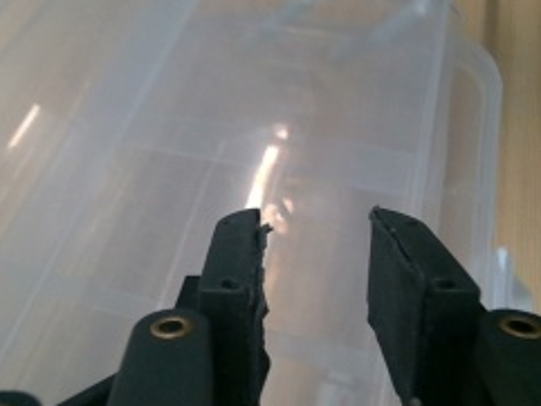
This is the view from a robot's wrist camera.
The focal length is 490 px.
- How far away from the viewer does the point at [131, 117] sit?
1) 79.0 centimetres
2) 40.5 centimetres
- 2
- how far away is the point at [16, 113] from the camera in this shot
1) 20.0 centimetres
2) 41.8 centimetres
3) 28.9 centimetres
- 2
- Give the depth of the point at [409, 283] relative to the camera.
1) 8.3 centimetres
2) 14.8 centimetres
- 1
- what is distance between the point at [39, 158] and the point at [418, 243]
1) 21.7 centimetres
2) 36.8 centimetres
3) 62.5 centimetres
4) 106.0 centimetres
- 2
- Okay, how far behind the point at [384, 315] does the point at [39, 158] sit?
1) 29.3 centimetres
2) 125.4 centimetres
3) 14.2 centimetres
4) 60.6 centimetres
- 1
- In terms of distance from the camera, does the point at [411, 52] exceed the point at [418, 243]?
1) Yes
2) No
- 1
